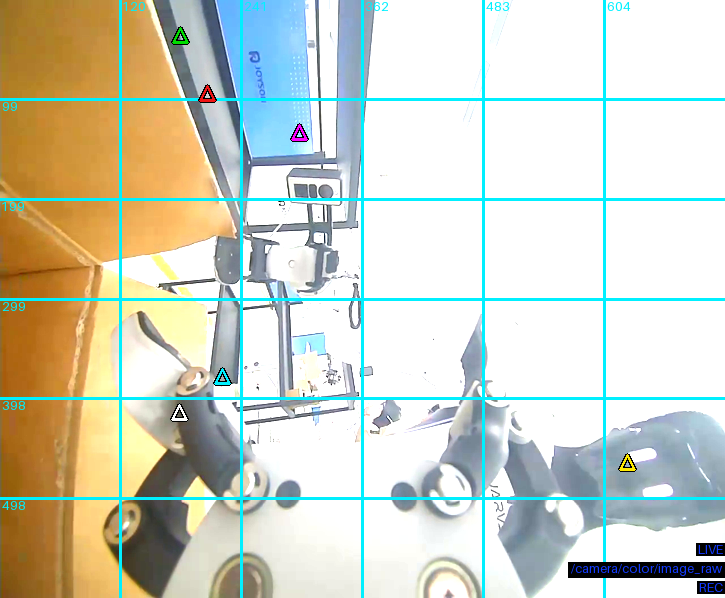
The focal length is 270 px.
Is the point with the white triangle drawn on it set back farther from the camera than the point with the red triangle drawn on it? Nope
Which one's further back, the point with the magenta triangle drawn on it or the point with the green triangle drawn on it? The point with the magenta triangle drawn on it
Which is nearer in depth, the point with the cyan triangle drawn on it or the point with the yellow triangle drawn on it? The point with the yellow triangle drawn on it
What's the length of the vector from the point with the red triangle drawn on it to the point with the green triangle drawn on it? 139 millimeters
